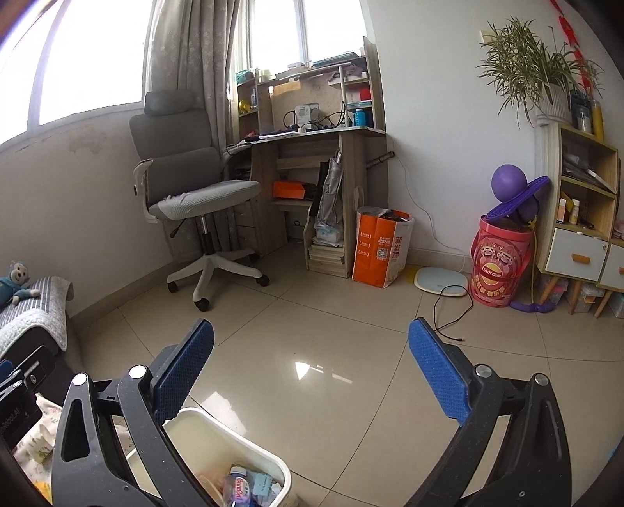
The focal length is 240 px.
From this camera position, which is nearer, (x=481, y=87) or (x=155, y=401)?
(x=155, y=401)

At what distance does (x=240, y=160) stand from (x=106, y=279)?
1.076 m

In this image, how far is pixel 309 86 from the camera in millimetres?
1260

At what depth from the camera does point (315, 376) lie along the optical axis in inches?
25.94

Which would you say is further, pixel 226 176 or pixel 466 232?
pixel 226 176

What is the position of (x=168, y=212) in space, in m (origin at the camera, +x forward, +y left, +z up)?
(0.812, 0.562, 0.167)

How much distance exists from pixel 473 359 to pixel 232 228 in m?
1.430

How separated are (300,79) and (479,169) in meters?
1.138

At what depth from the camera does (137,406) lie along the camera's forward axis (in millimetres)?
47

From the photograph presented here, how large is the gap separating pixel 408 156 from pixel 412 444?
1.161 meters

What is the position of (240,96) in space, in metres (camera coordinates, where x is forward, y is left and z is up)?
(1.445, 0.528, 1.174)

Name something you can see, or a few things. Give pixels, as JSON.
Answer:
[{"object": "bin", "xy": [273, 464]}, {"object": "bottle", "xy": [239, 488]}]

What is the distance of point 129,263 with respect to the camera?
107.4 cm

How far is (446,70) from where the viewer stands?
0.747 metres

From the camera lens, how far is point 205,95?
3.640 ft

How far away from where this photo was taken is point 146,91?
901 millimetres

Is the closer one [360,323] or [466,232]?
[360,323]

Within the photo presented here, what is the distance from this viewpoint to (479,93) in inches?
28.12
